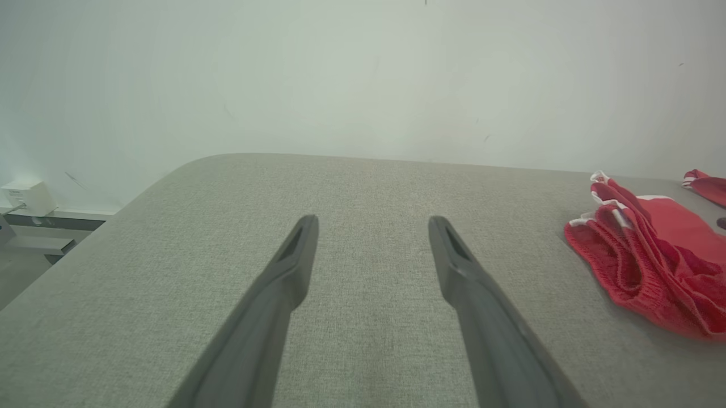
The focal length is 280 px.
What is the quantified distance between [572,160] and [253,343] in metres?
0.810

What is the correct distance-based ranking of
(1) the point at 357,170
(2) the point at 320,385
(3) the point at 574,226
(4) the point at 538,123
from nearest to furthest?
(2) the point at 320,385
(3) the point at 574,226
(1) the point at 357,170
(4) the point at 538,123

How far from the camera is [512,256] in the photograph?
26.1cm

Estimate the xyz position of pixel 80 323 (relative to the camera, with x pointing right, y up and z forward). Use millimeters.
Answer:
(-213, -81, 192)

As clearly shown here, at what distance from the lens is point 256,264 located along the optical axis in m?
0.242

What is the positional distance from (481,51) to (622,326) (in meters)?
0.527

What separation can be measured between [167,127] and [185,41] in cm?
19.4

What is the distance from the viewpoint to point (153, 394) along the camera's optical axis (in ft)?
0.510

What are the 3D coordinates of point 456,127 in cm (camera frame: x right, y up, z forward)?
(21.0, 19.9, 61.1)

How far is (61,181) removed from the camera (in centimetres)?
67.8

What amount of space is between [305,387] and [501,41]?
649 millimetres

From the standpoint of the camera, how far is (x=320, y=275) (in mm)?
235

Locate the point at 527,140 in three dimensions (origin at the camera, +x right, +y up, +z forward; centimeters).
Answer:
(38.2, 17.4, 62.6)

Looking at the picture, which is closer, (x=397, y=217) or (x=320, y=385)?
(x=320, y=385)

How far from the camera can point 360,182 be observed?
37.2 cm

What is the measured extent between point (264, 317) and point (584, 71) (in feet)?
2.483

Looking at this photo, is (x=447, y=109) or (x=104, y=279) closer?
(x=104, y=279)

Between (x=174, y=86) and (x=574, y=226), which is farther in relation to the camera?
(x=174, y=86)

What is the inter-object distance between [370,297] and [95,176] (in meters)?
0.846

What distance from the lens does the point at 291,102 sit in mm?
584

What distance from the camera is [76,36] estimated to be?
1.664ft

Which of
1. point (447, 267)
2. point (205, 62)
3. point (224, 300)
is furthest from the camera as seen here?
point (205, 62)

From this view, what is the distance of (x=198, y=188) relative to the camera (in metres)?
0.357
